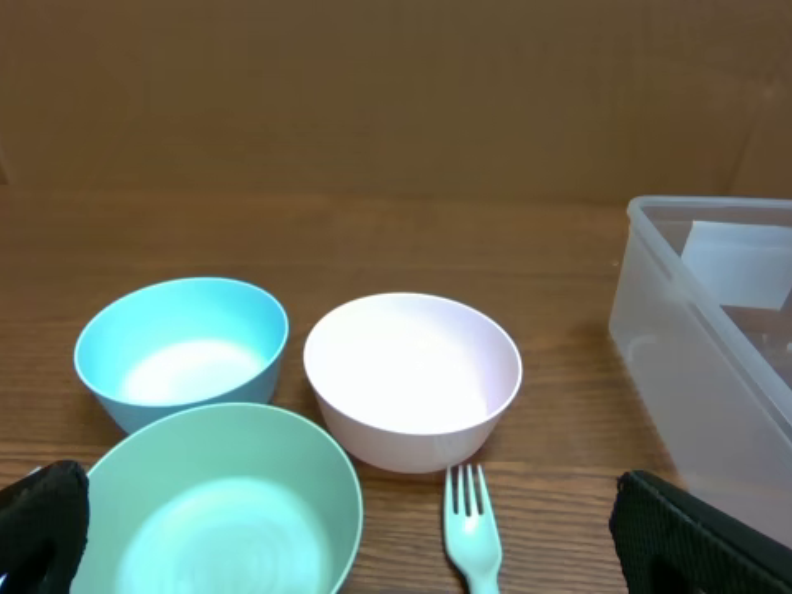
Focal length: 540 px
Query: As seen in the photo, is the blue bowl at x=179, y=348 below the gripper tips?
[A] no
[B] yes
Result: A
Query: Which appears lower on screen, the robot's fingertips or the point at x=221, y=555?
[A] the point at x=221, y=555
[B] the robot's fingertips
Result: A
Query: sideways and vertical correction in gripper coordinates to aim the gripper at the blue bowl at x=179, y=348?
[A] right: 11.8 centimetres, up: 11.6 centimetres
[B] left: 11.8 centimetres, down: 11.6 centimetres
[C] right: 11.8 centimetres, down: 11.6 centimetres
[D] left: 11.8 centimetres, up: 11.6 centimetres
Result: B
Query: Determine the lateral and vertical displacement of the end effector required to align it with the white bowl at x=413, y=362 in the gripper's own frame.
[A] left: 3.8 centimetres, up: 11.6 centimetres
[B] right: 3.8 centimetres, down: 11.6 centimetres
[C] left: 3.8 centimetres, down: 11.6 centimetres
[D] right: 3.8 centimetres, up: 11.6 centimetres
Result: B
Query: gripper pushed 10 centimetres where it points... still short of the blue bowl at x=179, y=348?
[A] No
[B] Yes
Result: B
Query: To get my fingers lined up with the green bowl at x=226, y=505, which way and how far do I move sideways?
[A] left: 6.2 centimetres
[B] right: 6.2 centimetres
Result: A
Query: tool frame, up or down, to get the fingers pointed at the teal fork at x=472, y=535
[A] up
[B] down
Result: B
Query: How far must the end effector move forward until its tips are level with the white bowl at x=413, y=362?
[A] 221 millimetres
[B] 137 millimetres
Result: A
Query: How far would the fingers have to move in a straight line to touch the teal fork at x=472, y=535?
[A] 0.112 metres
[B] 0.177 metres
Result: B
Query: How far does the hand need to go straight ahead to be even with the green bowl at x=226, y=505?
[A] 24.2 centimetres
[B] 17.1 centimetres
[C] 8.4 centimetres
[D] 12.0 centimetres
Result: D
